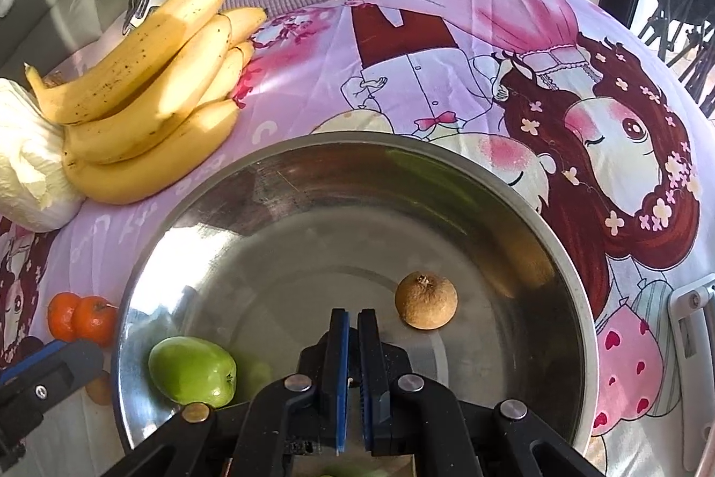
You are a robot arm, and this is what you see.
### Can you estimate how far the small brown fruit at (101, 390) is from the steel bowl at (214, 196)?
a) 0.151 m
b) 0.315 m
a

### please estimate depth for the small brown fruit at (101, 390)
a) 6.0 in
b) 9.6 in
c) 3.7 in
a

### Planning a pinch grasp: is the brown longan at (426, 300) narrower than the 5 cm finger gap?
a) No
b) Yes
b

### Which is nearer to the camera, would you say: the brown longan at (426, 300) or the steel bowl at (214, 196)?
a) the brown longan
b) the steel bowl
a

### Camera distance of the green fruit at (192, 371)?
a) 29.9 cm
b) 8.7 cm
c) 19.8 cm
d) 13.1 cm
d

